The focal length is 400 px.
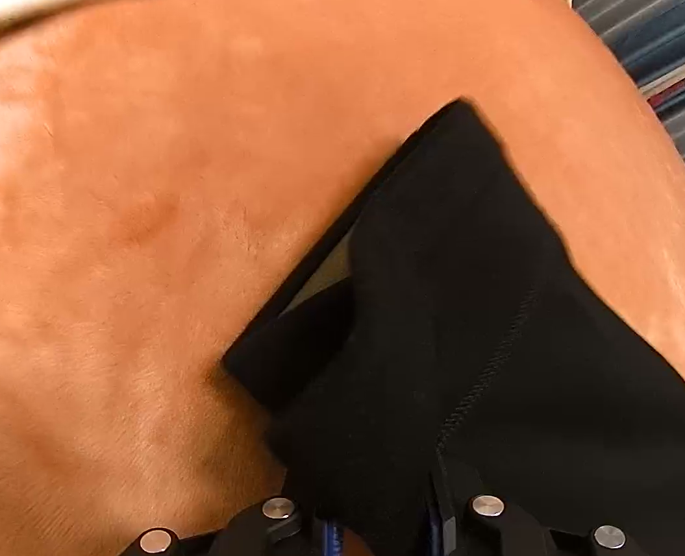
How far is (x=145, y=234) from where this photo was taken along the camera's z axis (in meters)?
0.122

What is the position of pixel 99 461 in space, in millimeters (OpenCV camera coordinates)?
(-70, 48, 89)

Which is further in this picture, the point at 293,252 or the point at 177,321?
the point at 293,252

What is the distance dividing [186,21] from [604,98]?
0.723 meters

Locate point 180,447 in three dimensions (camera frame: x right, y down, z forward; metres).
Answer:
(-0.048, 0.047, 0.103)

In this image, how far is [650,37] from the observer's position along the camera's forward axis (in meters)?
1.141

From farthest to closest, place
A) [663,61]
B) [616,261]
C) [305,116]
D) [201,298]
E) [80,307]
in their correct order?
[663,61] > [616,261] > [305,116] > [201,298] > [80,307]

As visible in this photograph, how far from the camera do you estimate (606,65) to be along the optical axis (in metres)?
0.788

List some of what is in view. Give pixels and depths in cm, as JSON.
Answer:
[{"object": "orange blanket", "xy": [84, 218], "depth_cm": 11.3}]

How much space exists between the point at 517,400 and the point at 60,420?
17.5 cm

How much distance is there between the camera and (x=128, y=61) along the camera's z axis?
0.142m

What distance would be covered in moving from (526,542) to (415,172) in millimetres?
145

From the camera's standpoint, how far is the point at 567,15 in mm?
826

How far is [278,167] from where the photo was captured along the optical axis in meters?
0.159

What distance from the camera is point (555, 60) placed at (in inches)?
19.15

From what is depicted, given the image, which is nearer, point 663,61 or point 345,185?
point 345,185

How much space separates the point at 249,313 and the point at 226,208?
4.0 cm

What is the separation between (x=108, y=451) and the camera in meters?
0.092
